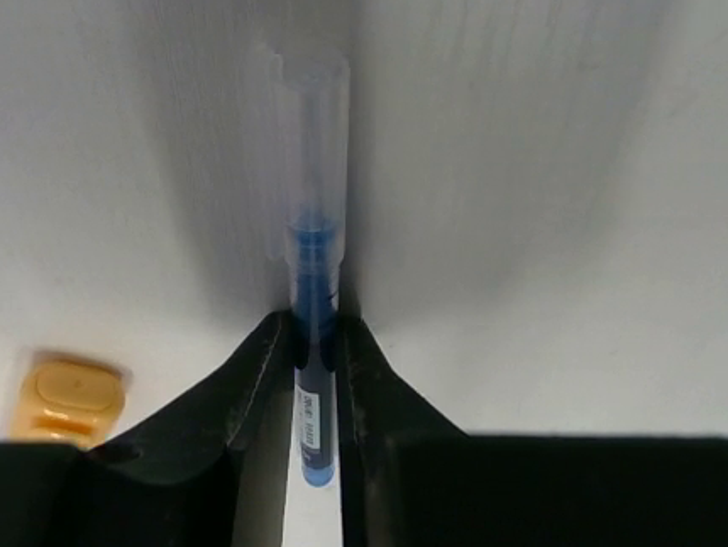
Prompt: Quick one: depth of pixel (x=486, y=278)? Answer in centimeters. Round it.
Response: 14 cm

Prompt: Give me the depth of pixel (x=276, y=234). Answer in centimeters. Round it.
Response: 13 cm

Prompt: How far does pixel (x=92, y=38) lie from the point of view of this shot? Answer in centimeters. Round it.
Response: 10 cm

Prompt: Check which of pixel (x=676, y=276) and pixel (x=671, y=114) is farther from the camera.
Response: pixel (x=676, y=276)

Prompt: How far is pixel (x=215, y=422) from where the picture was taken? Answer in centimeters. Round it.
Response: 9 cm

Prompt: Depth to pixel (x=263, y=270), please. Answer in centimeters. Round it.
Response: 14 cm

